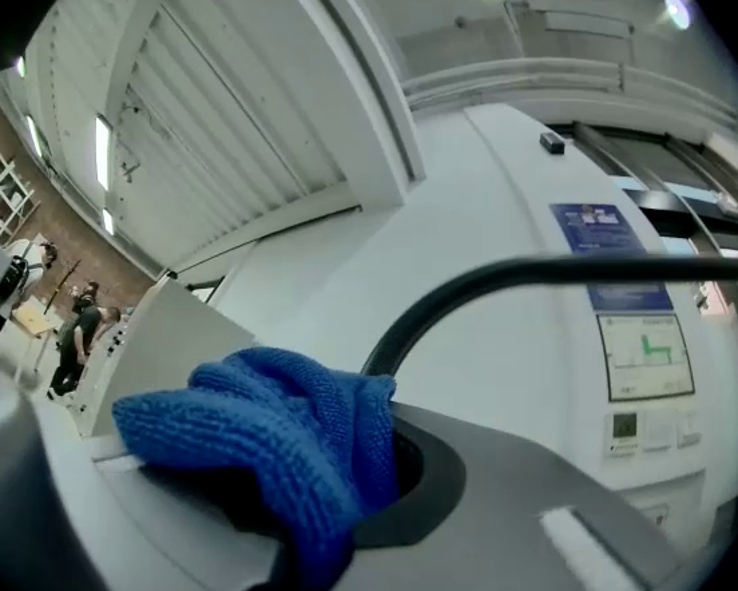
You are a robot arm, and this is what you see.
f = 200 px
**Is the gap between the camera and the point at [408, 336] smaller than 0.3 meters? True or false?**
True

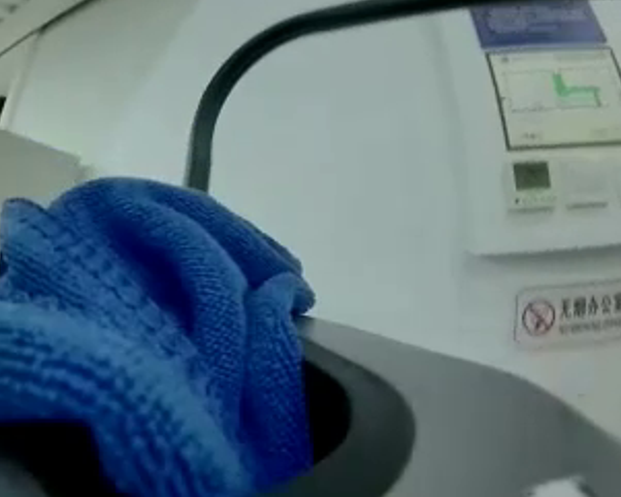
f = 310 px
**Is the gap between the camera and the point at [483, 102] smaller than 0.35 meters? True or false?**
False

